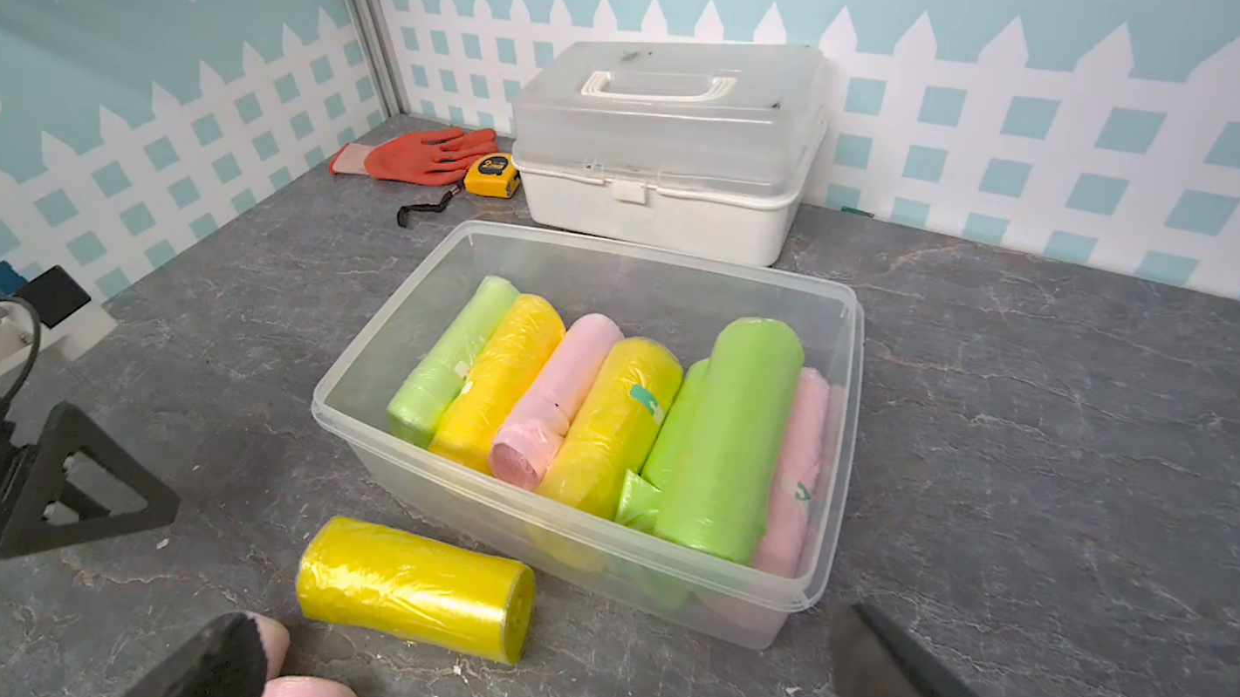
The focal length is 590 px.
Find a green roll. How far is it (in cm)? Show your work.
Pixel: (713, 516)
Edges: (692, 420), (779, 449)
Apparent size = sqrt((779 - 692)^2 + (449 - 420)^2) = 92 px
Physical size ≈ 4.6 cm
Distance = focal length * physical size / apparent size = 590 * 4.6 / 92 = 29.5 cm
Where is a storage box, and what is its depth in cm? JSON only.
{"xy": [672, 298], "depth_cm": 43.1}
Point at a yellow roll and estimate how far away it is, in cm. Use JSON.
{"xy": [381, 577], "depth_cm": 32.3}
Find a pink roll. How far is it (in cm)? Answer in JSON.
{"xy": [532, 433], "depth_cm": 36.1}
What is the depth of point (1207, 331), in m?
0.415
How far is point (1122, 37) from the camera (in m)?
0.421
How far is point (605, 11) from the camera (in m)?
0.650
